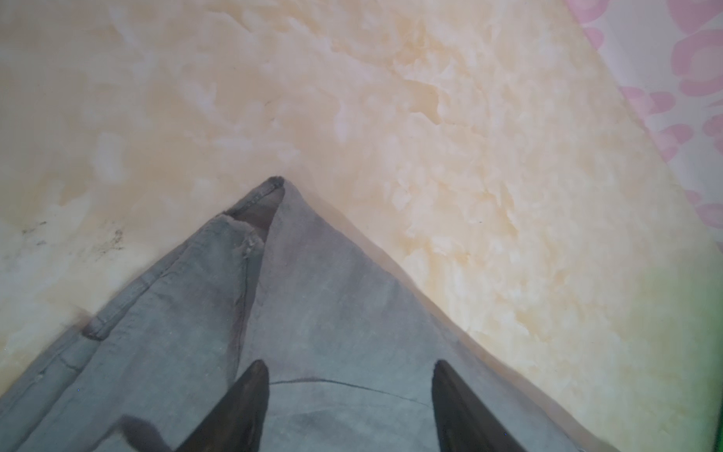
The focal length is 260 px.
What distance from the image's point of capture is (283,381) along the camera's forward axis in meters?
0.150

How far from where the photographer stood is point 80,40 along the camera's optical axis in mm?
130

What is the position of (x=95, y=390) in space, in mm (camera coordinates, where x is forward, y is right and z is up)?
(125, -135, -78)

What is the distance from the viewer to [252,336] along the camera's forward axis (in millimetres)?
142

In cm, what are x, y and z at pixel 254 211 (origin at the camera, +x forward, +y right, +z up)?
(15.5, -6.5, 0.8)

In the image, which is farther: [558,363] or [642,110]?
[642,110]

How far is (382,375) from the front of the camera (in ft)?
0.571

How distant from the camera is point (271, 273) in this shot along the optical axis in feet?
0.481

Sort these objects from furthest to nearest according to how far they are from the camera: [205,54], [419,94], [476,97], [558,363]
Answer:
1. [558,363]
2. [476,97]
3. [419,94]
4. [205,54]

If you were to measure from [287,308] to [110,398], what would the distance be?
97 mm

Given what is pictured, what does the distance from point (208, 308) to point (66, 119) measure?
0.381ft

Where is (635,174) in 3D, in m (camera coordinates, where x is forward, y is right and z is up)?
(0.337, 0.332, 0.059)

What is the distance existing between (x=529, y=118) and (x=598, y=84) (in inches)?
5.11

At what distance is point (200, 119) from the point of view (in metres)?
0.151

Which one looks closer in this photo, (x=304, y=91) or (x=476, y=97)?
(x=304, y=91)

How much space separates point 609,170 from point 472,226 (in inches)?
8.51

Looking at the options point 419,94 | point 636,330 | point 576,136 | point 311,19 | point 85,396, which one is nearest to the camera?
point 85,396

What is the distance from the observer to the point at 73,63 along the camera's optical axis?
0.128 metres

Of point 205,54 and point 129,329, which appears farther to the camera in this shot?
point 205,54

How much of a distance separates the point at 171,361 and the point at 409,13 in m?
0.282

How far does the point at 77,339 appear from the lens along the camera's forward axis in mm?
123

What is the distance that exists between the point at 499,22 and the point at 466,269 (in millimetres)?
222

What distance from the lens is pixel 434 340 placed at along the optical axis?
0.596 feet
